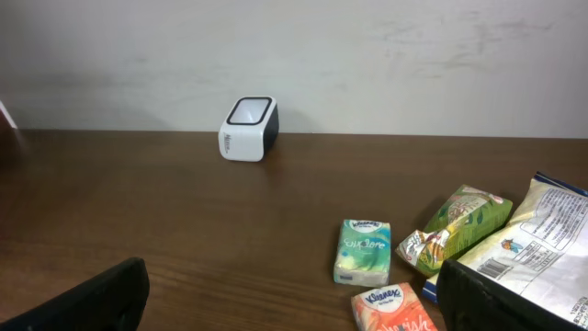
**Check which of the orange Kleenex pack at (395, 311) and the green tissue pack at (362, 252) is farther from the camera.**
the green tissue pack

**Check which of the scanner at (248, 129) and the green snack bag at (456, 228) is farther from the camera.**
the scanner

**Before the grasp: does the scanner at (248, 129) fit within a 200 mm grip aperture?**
yep

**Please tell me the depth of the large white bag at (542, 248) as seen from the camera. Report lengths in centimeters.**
roughly 26.5 cm

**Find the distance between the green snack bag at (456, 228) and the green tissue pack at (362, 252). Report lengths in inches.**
roughly 3.5 in

